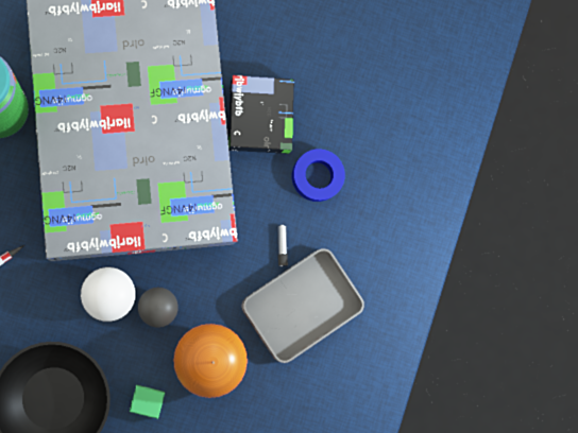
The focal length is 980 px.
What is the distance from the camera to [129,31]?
1035 mm

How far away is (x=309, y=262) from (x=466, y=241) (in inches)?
32.15

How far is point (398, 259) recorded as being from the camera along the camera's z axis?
1111mm

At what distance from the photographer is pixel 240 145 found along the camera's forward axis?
106.8cm

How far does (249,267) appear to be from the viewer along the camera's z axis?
1.084 m

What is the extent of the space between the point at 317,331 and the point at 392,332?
0.086 metres

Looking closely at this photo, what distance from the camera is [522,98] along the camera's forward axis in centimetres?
189.2

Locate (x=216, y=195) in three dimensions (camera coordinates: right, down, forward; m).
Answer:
(-0.077, -0.022, 1.032)

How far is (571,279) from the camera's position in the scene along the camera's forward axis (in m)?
1.871

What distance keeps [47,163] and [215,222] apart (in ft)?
0.607

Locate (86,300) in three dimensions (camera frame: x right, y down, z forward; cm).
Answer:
(-21.0, 8.8, 101.0)

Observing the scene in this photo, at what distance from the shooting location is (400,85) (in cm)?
113.1

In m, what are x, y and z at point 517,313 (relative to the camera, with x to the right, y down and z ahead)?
(0.426, 0.181, 1.849)

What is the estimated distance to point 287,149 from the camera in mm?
1076

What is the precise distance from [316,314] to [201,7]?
358 mm

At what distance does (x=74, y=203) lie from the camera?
3.310ft

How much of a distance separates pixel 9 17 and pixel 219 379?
46.1 cm
